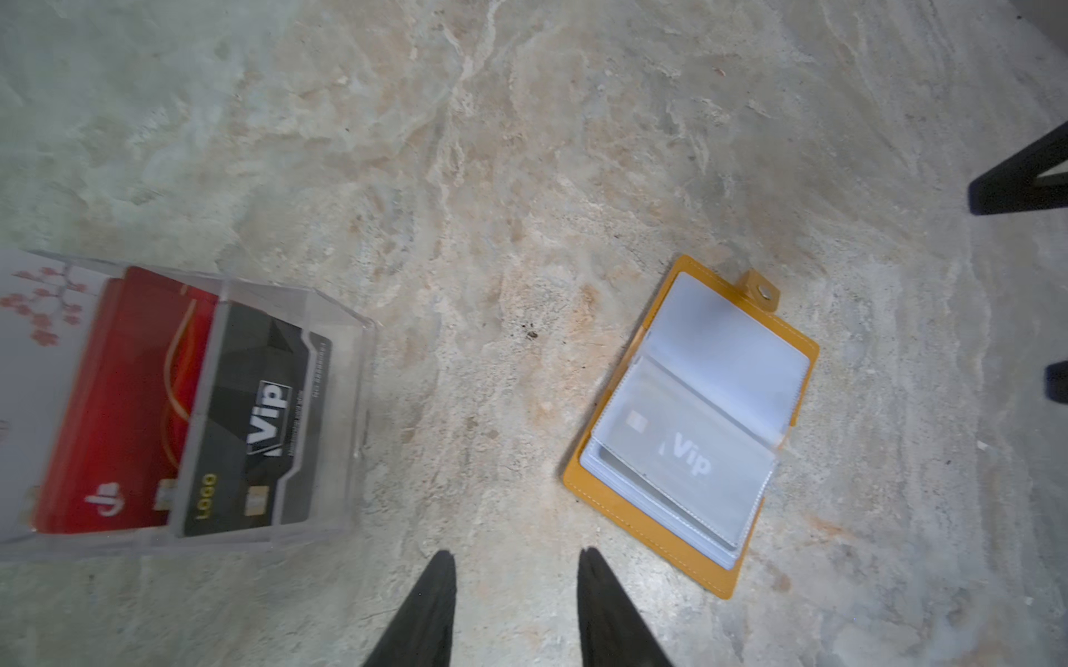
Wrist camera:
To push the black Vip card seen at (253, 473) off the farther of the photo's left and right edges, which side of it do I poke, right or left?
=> left
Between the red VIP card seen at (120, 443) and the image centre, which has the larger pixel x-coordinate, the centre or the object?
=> the centre
